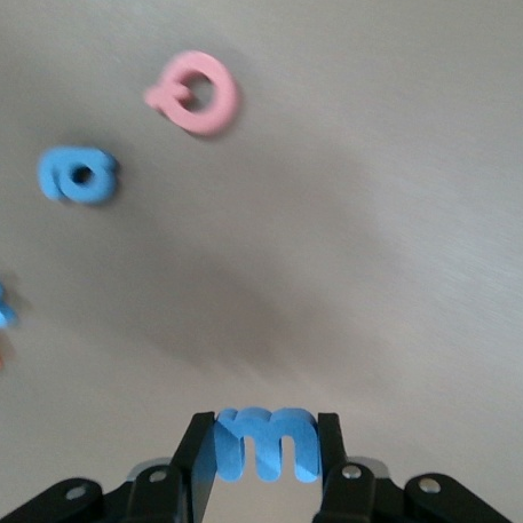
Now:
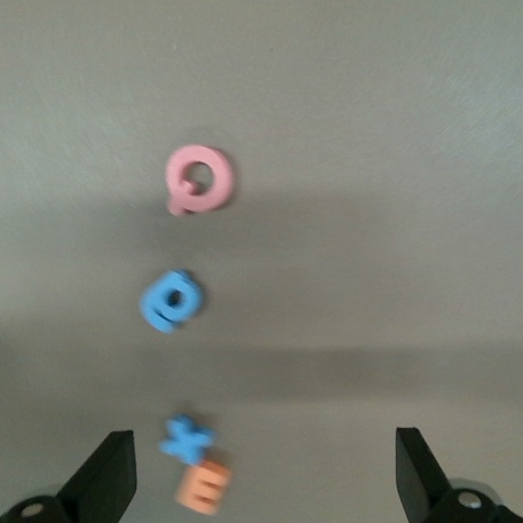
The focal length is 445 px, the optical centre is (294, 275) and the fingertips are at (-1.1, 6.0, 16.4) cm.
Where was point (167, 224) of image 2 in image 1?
[132, 108]
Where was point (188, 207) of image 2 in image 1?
[165, 110]
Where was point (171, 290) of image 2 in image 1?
[85, 166]
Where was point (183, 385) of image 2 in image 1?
[23, 257]
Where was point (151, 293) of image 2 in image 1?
[62, 154]
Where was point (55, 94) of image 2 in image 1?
out of view
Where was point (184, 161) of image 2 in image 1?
[195, 68]
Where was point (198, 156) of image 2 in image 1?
[212, 73]
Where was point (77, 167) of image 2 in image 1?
out of view
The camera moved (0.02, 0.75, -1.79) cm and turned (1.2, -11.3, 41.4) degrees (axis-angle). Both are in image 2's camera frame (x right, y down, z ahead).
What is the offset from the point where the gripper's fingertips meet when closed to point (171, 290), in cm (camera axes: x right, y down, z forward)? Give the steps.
Same point in image 1: (85, 166)
Lens distortion: small
With the camera's turn undone = (85, 166) rotated by (-1.2, 11.3, -41.4) degrees = (163, 306)
Shift in y = 306 - 290 = 16 px
Pixels from centre = 306 - 275 = 31 px
Depth = (focal length * move down - pixels from centre * move ahead) / shift = (445 * 0.75 - 31 * (-1.79)) / 16 = (333.75 - (-55.49)) / 16 = 389.24 / 16 = 24.3 cm
Right of the camera = (x - centre x) * depth / focal length = (171 - 294) * 24.3 / 445 = -6.7 cm
Down from the camera = (y - centre y) * depth / focal length = (290 - 275) * 24.3 / 445 = 0.8 cm
From the fingertips = (right, down, depth) - fingertips = (-6.7, 0.8, 24.3) - (-1.1, 6.0, 16.4) = (-5.6, -5.2, 7.9) cm
Would the fingertips close on that exact spot? no
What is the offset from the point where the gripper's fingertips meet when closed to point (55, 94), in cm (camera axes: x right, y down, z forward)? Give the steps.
Same point in image 1: out of view, so can't triangulate
Depth by eye: about 23.0 cm
Right of the camera: about -12.5 cm
Down from the camera: about -9.5 cm
From the fingertips = (right, down, depth) - fingertips = (-12.5, -9.5, 23.0) - (-1.1, 6.0, 16.4) = (-11.4, -15.5, 6.6) cm
Would the fingertips close on that exact spot? no
